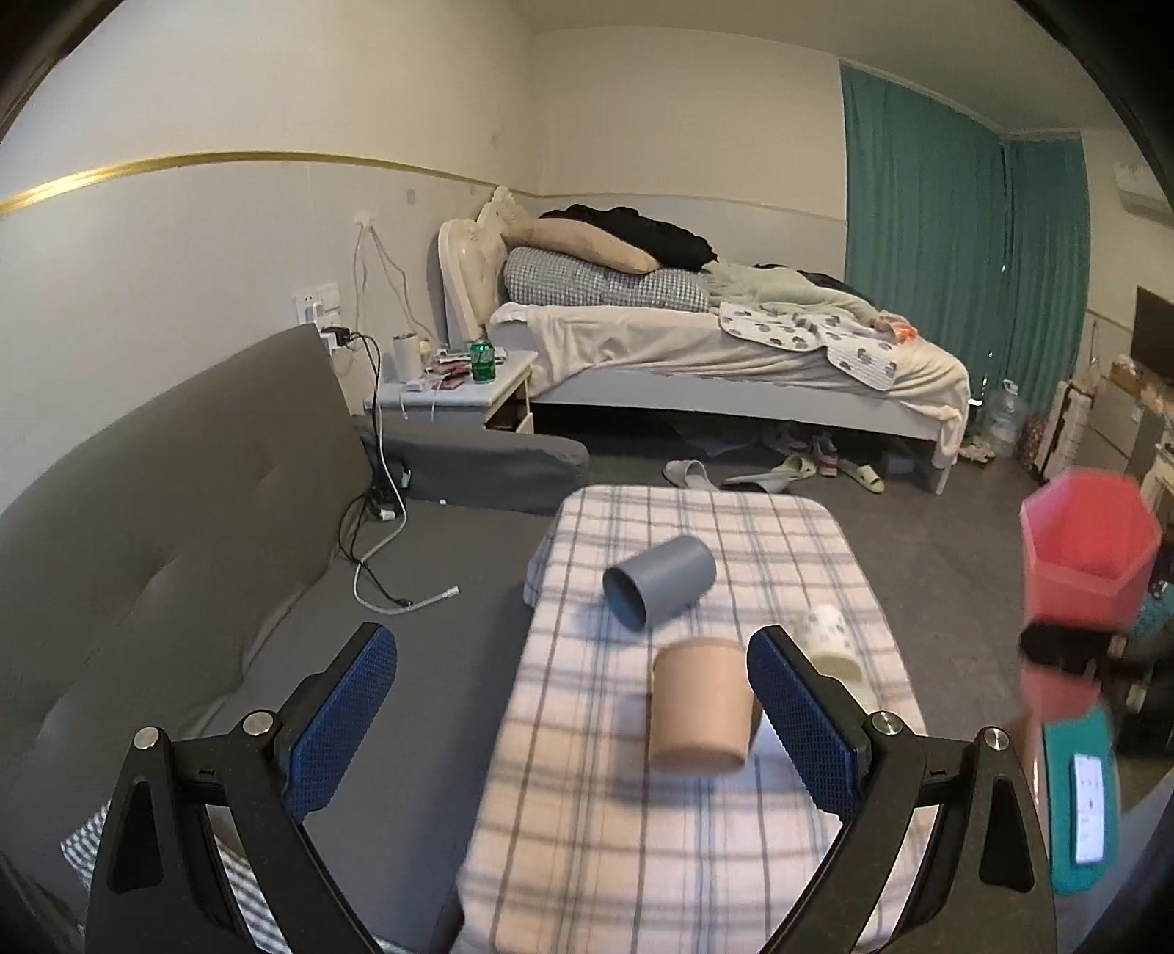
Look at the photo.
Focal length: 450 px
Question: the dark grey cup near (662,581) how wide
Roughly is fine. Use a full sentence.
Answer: Side to side, the width of the dark grey cup near (662,581) is about 70 millimeters.

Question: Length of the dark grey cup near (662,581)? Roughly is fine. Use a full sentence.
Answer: The true length of the dark grey cup near (662,581), not its pixel size, is 117 millimeters.

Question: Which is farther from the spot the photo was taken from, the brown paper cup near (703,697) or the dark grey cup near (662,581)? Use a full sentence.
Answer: Comparing the brown paper cup near (703,697) with the dark grey cup near (662,581), the object at greater depth is the dark grey cup.

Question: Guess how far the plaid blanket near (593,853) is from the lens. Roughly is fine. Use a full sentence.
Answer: From the viewpoint of this photo, the plaid blanket is 253 millimeters away.

